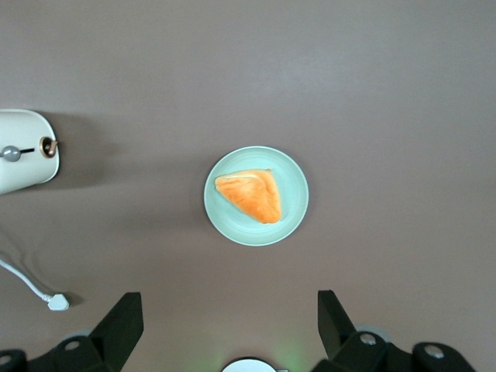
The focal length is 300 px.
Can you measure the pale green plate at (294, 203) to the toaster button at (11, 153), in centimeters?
47.0
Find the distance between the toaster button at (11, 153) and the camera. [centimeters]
42.9
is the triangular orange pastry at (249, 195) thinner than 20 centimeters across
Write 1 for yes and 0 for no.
1
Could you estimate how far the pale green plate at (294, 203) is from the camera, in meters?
0.589
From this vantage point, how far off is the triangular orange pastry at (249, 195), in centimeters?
54.9
